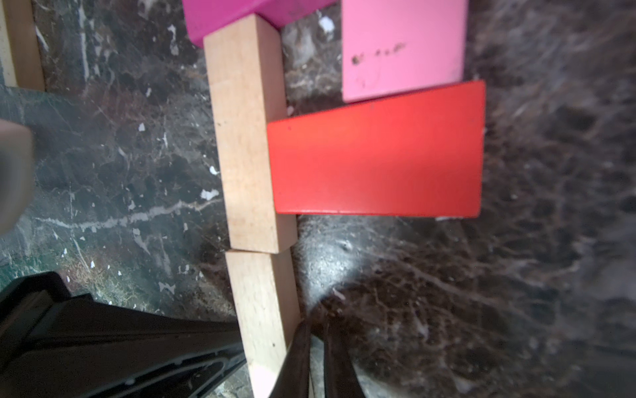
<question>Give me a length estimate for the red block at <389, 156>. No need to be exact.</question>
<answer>That's around 6 cm.</answer>
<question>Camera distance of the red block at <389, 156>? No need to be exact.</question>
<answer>Depth: 6 cm.</answer>
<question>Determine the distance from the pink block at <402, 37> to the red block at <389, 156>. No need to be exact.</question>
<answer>Roughly 3 cm in a straight line.</answer>
